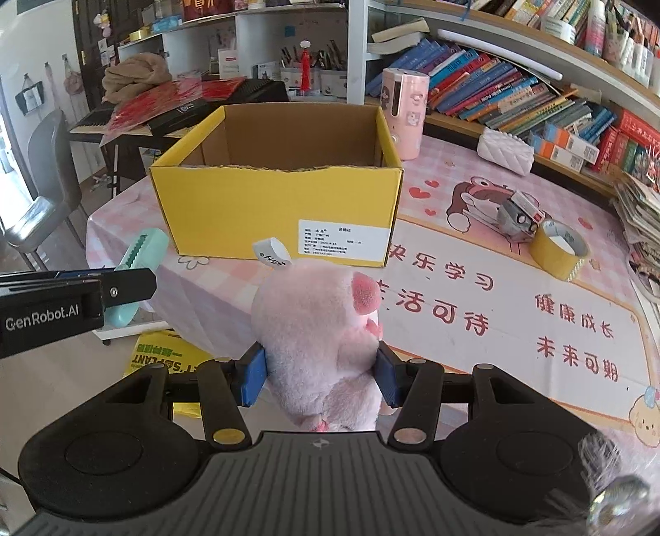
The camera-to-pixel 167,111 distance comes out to 67.2 cm.
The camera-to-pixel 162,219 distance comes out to 38.8 cm.
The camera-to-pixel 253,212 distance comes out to 28.3 cm.
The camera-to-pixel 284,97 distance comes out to 76.5 cm.
